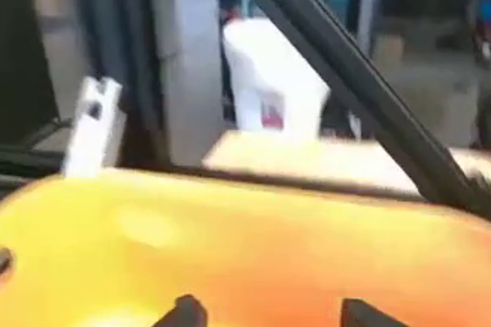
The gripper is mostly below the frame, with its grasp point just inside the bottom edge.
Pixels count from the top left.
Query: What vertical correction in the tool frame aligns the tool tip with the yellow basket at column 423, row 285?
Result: down 0.031m
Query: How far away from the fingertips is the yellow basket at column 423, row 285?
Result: 0.106m
